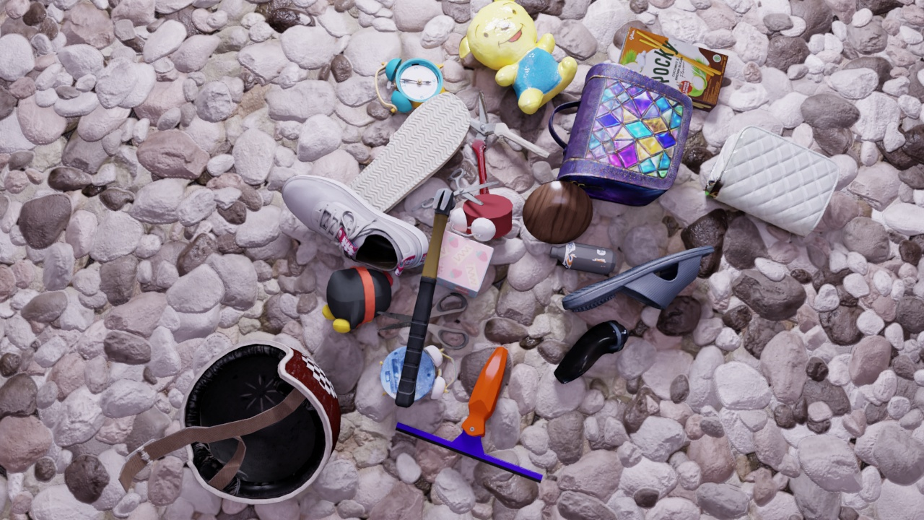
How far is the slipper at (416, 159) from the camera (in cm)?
115.1
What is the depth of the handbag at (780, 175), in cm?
115.4
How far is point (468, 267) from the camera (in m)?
1.06
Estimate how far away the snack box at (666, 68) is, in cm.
120.4
